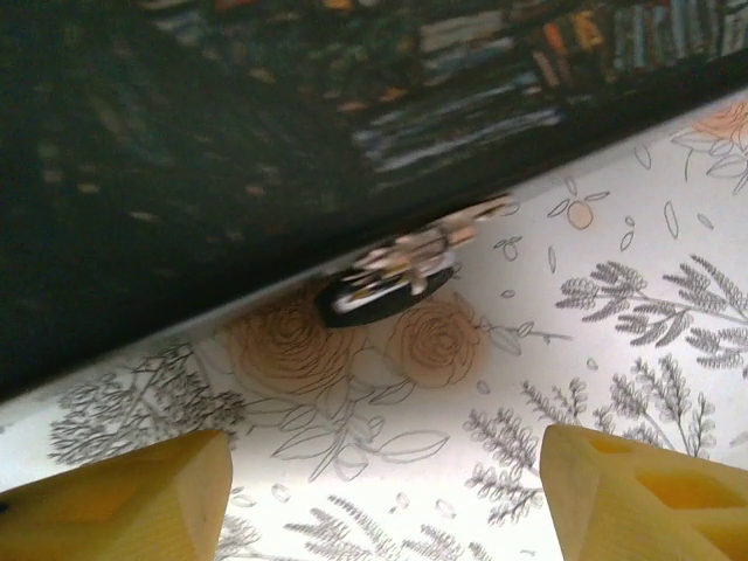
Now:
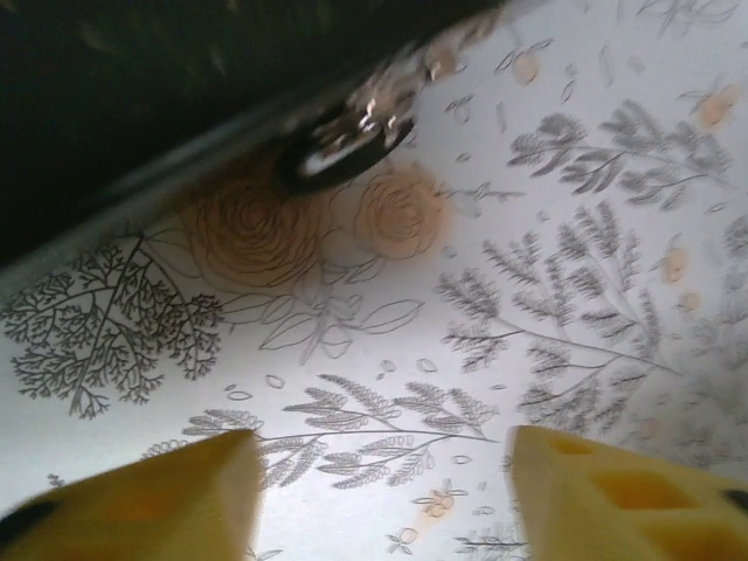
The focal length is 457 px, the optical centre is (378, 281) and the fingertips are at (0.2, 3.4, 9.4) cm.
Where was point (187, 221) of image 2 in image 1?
[231, 320]
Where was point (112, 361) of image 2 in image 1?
[135, 441]
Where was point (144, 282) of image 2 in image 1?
[181, 370]
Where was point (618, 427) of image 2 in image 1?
out of view
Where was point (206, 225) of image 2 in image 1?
[247, 326]
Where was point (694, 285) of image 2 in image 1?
out of view
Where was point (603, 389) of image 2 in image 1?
out of view
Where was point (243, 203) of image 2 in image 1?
[285, 311]
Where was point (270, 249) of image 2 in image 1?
[301, 358]
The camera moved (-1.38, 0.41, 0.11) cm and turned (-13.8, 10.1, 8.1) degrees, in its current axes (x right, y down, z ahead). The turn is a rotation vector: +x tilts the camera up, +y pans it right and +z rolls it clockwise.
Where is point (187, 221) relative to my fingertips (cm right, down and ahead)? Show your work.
In image 1: (231, 320)
Lens distortion: small
With the camera's turn undone = (231, 320) rotated by (13.8, -10.1, -8.1) degrees = (135, 236)
Parallax in x = 135 - 187 = -52 px
Pixels from centre = 135 - 378 = -243 px
Depth = (focal length * move right - pixels from centre * move ahead) / parallax = (457 * (-1.38) - (-243) * 0.11) / (-52) = (-630.66 - (-26.73)) / (-52) = -603.93 / (-52) = 11.6 cm
Right of the camera = (x - centre x) * depth / focal length = (187 - 378) * 11.6 / 457 = -4.8 cm
Down from the camera = (y - centre y) * depth / focal length = (221 - 281) * 11.6 / 457 = -1.5 cm
From the fingertips = (right, down, depth) - fingertips = (-4.8, -1.5, 11.6) - (0.2, 3.4, 9.4) = (-5.0, -4.9, 2.2) cm
Between the fingers? no
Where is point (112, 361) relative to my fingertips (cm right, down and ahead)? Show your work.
In image 1: (135, 441)
Lens distortion: small
With the camera's turn undone = (135, 441) rotated by (13.8, -10.1, -8.1) degrees = (60, 375)
Parallax in x = 60 - 112 = -52 px
Pixels from centre = 60 - 378 = -318 px
Depth = (focal length * move right - pixels from centre * move ahead) / parallax = (457 * (-1.38) - (-318) * 0.11) / (-52) = (-630.66 - (-34.98)) / (-52) = -595.68 / (-52) = 11.5 cm
Right of the camera = (x - centre x) * depth / focal length = (112 - 378) * 11.5 / 457 = -6.7 cm
Down from the camera = (y - centre y) * depth / focal length = (361 - 281) * 11.5 / 457 = 2.0 cm
From the fingertips = (right, down, depth) - fingertips = (-6.7, 2.0, 11.5) - (0.2, 3.4, 9.4) = (-6.9, -1.4, 2.1) cm
Between the fingers? no
